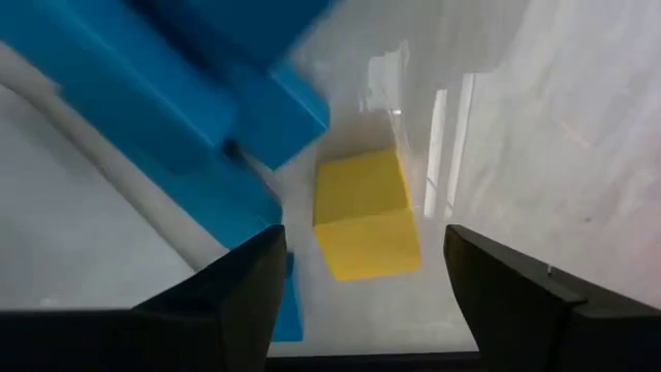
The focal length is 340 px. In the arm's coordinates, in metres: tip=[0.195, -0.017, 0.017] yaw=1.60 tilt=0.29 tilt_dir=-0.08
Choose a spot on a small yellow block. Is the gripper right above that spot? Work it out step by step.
Small yellow block: at (368, 211)
Where the gripper would land: (362, 244)
Gap right in the image ≈ 0.000 m
Gap up in the image ≈ 0.014 m
Image right, in the arm's axes = (cos(yaw), sin(yaw)) = (cos(1.60), sin(1.60)) = (-0.029, 1.000)
Image up, in the arm's axes = (-sin(yaw), cos(yaw)) = (-1.000, -0.029)
Move = gap right × image right + gap up × image up = 0.000 × (-0.029, 1.000) + 0.014 × (-1.000, -0.029) = (-0.014, 0.000) m
Target = tip + move = (0.195, -0.017) + (-0.014, 0.000) = (0.181, -0.017) m
Distance to move = √((-0.014)² + 0.000²) = 0.014 m
Lined up (within 0.02 m)? 0.014 < 0.02, so yes
